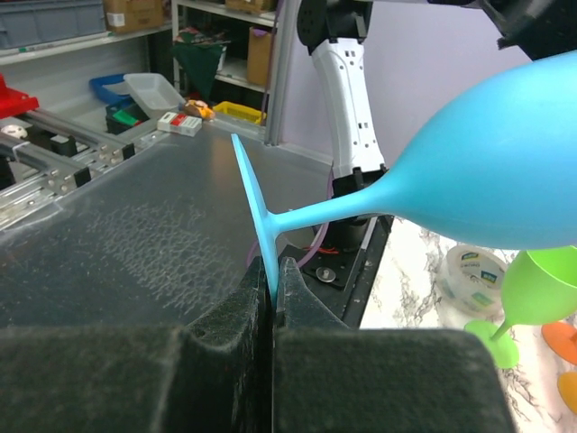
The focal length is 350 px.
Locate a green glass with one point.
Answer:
(541, 280)

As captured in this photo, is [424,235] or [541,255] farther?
[424,235]

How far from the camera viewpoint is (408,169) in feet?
0.45

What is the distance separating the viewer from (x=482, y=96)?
0.430 feet

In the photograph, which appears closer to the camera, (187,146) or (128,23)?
(187,146)

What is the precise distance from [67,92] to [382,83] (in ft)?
8.03

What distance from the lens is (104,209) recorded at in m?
0.59

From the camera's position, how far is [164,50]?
2.77 m

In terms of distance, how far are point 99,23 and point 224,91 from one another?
871 millimetres

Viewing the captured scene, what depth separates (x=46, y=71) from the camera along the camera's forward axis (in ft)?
7.18

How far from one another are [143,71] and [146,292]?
2.97m

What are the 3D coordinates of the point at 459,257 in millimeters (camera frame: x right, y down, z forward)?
(274, 63, 573)

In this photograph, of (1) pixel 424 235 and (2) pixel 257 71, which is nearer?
(1) pixel 424 235

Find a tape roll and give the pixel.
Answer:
[473, 271]

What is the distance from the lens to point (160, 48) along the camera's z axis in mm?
2775

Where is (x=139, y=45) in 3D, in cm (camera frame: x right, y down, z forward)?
(-120.7, -137.7, 277.6)

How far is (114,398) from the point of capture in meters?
0.03

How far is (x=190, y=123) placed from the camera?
0.84m

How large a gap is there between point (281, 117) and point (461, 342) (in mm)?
830
